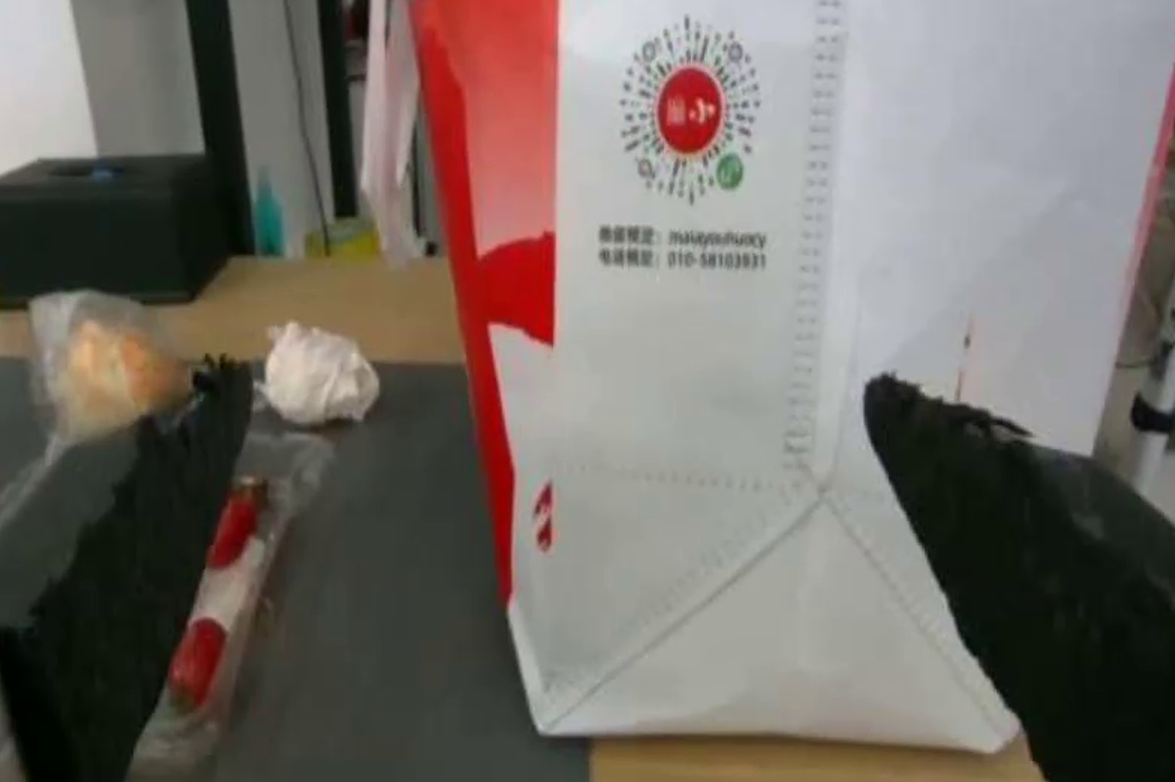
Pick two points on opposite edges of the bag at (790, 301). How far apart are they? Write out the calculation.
Physical size ≈ 25.2 cm
Edges: (459, 301), (1127, 301)
Apparent size = 1127 − 459 = 668 px
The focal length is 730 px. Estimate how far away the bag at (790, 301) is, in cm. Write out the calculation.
Depth = focal length × physical size ÷ apparent size = 730 × 25.2 ÷ 668 = 27.5 cm
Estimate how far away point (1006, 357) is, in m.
0.261
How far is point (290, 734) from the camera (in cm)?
33.7
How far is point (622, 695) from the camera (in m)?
0.310
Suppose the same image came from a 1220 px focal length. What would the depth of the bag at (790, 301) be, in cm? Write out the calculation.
Depth = focal length × physical size ÷ apparent size = 1220 × 25.2 ÷ 668 = 46.0 cm
